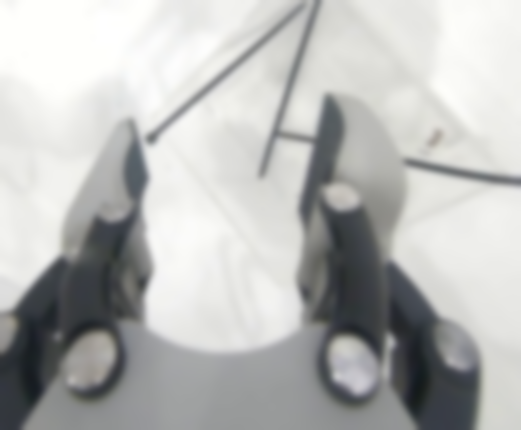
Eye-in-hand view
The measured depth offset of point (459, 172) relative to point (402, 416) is 8.0cm.
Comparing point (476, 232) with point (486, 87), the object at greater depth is point (476, 232).
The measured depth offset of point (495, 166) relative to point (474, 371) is 6.3cm.
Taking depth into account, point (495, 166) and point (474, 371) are 9.5cm apart.
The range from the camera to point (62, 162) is 23.9cm.
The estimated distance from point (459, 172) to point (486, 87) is 3.6cm.
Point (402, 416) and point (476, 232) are 11.5cm apart.
